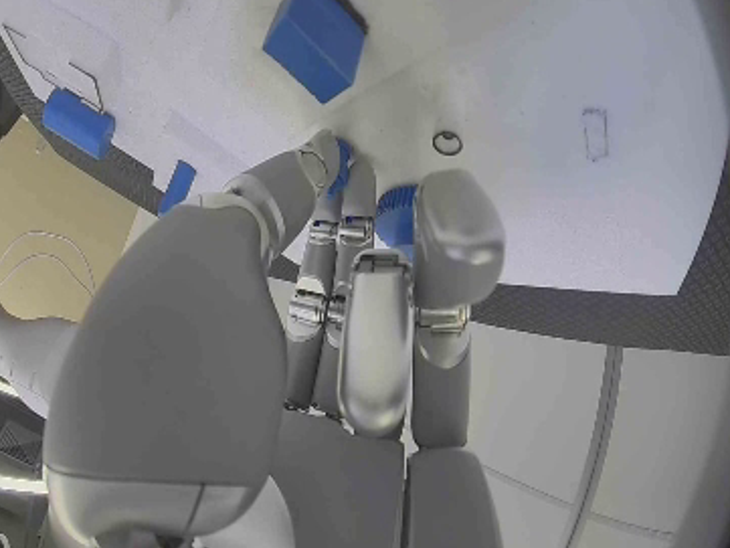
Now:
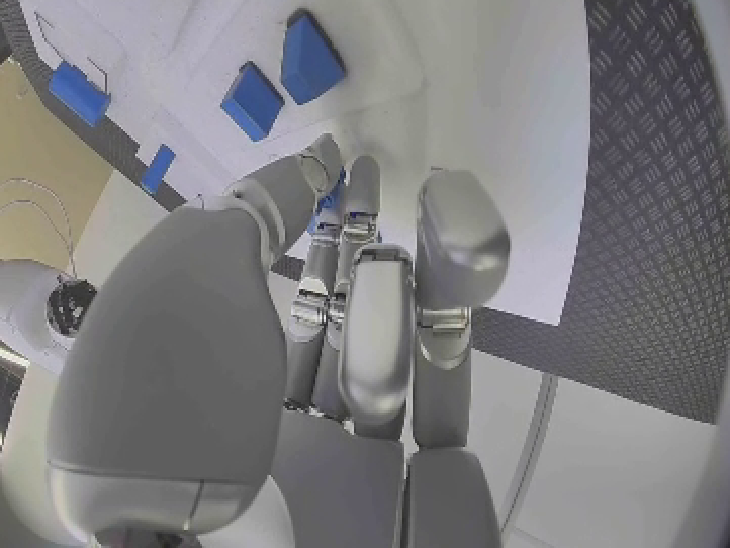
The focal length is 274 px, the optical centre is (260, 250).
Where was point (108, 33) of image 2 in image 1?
[92, 28]
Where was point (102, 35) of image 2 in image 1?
[84, 32]
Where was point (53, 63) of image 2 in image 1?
[44, 93]
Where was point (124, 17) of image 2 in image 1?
out of view
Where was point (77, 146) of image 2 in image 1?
[98, 190]
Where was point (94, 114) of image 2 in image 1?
[96, 142]
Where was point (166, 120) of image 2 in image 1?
[180, 126]
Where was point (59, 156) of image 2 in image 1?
[81, 203]
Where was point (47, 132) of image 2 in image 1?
[67, 181]
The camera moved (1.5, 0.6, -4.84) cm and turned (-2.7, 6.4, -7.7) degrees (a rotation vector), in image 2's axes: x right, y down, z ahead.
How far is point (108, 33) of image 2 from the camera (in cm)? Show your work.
Match in image 1: (92, 28)
Lens distortion: too large to triangulate
Estimated depth ≈ 14.2 cm
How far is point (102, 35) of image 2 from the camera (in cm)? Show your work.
Match in image 1: (84, 32)
Lens distortion: too large to triangulate
Estimated depth ≈ 14.2 cm
